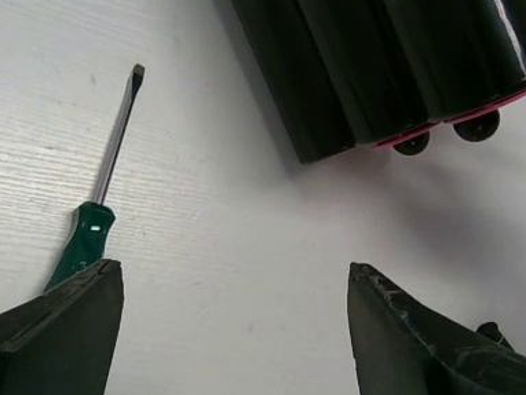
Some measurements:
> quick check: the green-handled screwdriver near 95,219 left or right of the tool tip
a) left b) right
a
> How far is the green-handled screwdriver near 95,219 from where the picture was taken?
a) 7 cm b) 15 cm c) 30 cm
c
